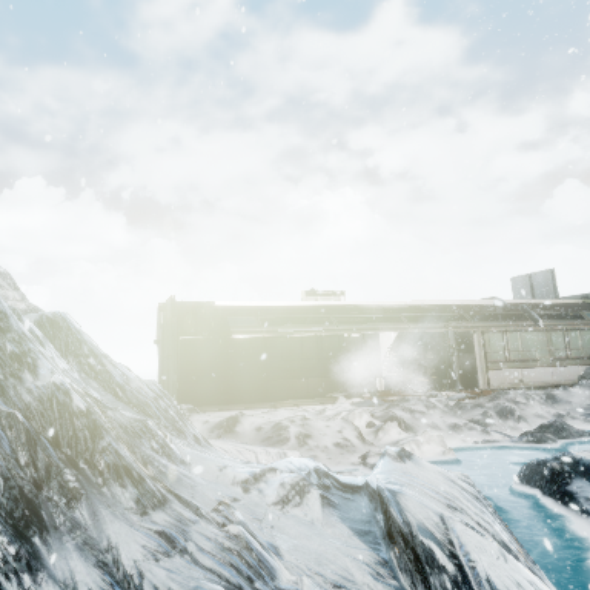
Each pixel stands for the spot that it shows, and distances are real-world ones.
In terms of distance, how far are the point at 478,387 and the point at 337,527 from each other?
64.9 ft

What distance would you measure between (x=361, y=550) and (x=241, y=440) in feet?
29.9

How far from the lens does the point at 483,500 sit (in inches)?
272

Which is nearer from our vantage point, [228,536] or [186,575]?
[186,575]

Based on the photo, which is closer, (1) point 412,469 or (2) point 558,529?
(1) point 412,469

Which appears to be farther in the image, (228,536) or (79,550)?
(228,536)

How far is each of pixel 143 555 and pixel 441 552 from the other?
9.57ft

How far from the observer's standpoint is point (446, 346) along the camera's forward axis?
950 inches

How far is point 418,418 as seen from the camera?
1733 cm

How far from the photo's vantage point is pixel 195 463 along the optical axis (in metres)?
7.02

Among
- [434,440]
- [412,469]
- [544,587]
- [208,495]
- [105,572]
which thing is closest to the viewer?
[105,572]

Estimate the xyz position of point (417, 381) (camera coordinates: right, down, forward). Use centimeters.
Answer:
(713, 528, 3124)

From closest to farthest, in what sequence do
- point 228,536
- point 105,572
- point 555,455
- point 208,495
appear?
point 105,572 → point 228,536 → point 208,495 → point 555,455

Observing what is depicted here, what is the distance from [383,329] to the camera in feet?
76.1

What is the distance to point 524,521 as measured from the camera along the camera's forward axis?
9748 mm

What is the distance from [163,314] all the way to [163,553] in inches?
836

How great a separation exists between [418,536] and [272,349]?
15.6 meters

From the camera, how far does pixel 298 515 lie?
629 cm

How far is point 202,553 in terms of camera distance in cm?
455

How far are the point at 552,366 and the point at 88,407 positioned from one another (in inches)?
993

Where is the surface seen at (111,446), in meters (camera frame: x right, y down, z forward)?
(-1.96, 1.60, 5.02)

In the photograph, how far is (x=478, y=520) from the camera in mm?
6314

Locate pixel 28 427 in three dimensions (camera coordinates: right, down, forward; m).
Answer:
(-2.70, 1.34, 4.69)
